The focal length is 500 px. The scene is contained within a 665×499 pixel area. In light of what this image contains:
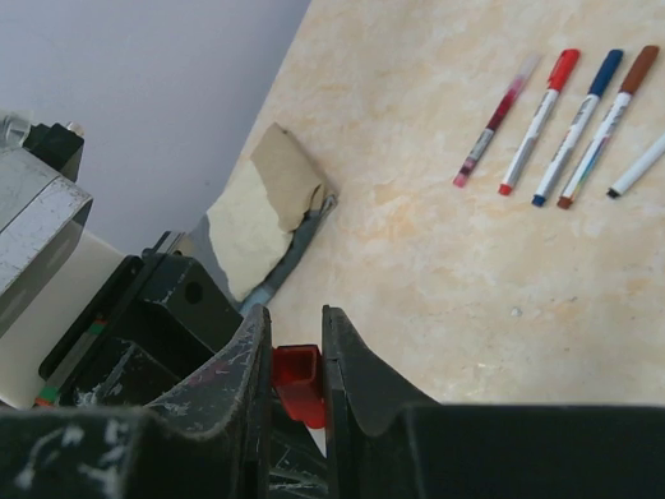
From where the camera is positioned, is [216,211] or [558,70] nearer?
[558,70]

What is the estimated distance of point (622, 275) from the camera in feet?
1.169

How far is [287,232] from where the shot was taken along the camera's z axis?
22.62 inches

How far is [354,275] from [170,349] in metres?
0.369

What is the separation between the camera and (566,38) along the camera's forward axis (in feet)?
1.502

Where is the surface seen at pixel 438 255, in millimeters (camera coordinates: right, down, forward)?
(98, 6, 466)

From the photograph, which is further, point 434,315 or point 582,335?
point 434,315

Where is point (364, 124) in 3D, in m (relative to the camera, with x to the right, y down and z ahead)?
(0.038, -0.150, 0.604)

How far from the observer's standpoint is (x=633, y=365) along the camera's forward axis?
33.2cm

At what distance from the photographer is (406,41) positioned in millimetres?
607

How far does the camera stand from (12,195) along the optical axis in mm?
112

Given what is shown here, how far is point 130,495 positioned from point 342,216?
54.4 cm

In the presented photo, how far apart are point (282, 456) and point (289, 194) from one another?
44.2 centimetres

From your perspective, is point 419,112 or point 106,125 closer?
point 419,112

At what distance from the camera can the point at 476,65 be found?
20.41 inches

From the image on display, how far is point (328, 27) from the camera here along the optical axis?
2.426 feet

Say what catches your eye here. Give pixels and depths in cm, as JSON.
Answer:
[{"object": "red pen cap", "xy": [298, 383], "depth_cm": 13.4}]

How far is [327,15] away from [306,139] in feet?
0.726
